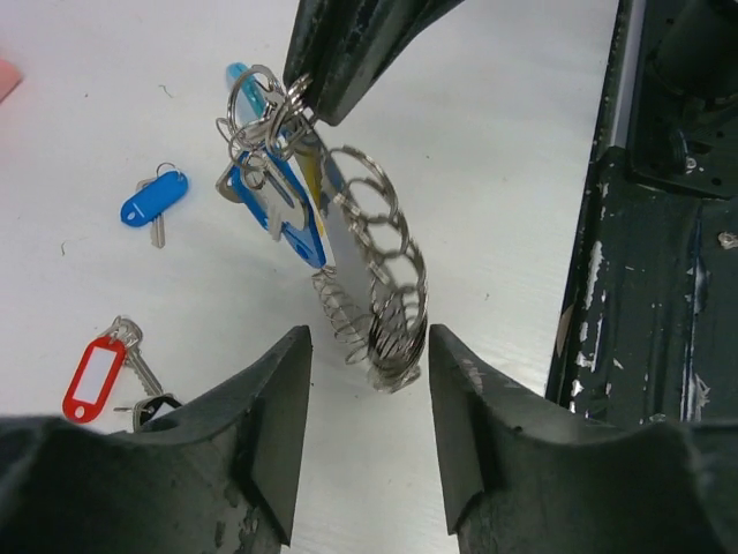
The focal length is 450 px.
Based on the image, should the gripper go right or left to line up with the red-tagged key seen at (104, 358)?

left

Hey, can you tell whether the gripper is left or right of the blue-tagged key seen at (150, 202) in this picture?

right

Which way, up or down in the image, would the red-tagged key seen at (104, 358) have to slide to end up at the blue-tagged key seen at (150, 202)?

up

